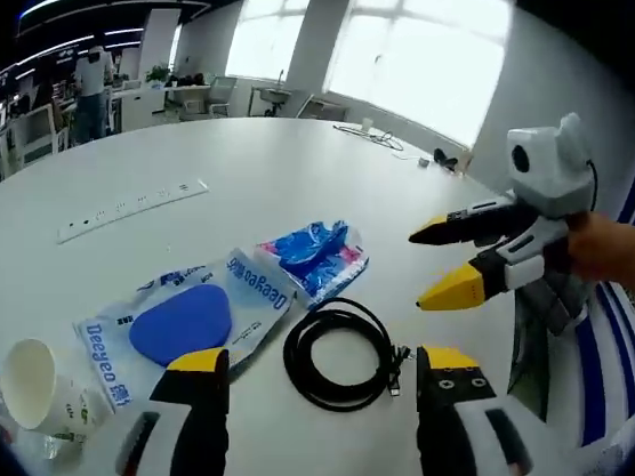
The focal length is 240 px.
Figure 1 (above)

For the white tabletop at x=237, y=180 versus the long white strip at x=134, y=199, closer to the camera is the long white strip.
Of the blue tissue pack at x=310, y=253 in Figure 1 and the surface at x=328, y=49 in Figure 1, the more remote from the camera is the surface at x=328, y=49 in Figure 1.
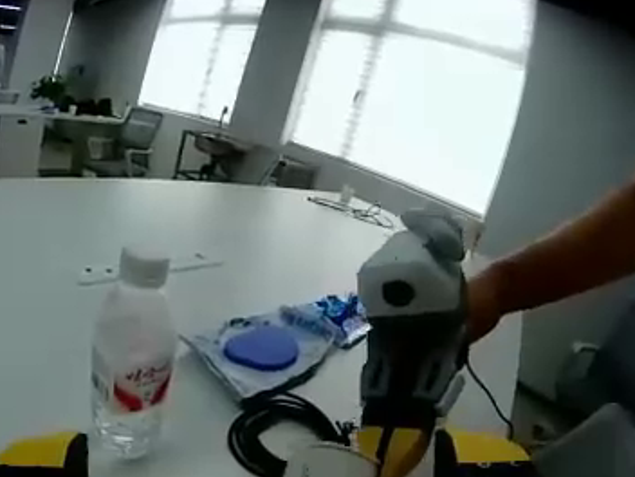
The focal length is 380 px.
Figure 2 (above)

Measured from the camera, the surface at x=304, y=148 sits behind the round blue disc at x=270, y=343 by 262.2 cm.
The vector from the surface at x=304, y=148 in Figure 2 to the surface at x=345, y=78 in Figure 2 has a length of 68.9 cm.
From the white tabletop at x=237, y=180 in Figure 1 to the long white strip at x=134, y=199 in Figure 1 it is 21.1 cm.
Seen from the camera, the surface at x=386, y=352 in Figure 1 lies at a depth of 21.8 cm.
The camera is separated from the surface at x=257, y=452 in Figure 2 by 29.3 cm.
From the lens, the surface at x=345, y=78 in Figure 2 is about 290.3 cm away.
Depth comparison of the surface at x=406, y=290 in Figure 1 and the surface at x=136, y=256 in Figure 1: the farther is the surface at x=406, y=290 in Figure 1.
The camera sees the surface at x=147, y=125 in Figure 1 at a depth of 214.7 cm.
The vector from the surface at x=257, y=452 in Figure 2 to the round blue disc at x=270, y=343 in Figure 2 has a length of 18.9 cm.
